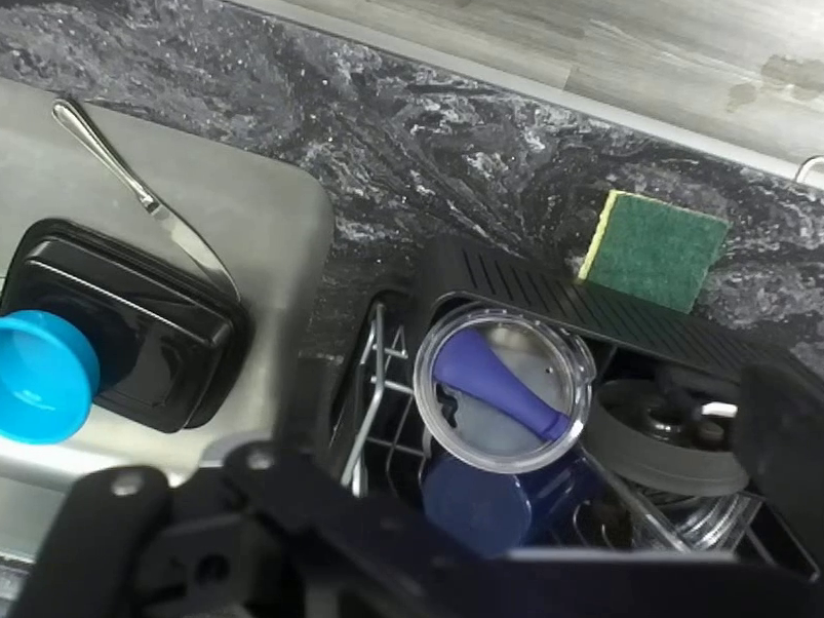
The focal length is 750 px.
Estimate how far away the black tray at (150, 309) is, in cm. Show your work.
Physical span ≈ 21.0 cm
Edges: (8, 275), (232, 380)
Span in pixels = sqrt((232 - 8)^2 + (380 - 275)^2) = 247 px
Distance = focal length * physical span / span in pixels = 750 * 21.0 / 247 = 63.8 cm
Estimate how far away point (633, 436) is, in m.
0.338
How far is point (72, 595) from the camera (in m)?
0.086
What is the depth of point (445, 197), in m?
0.505
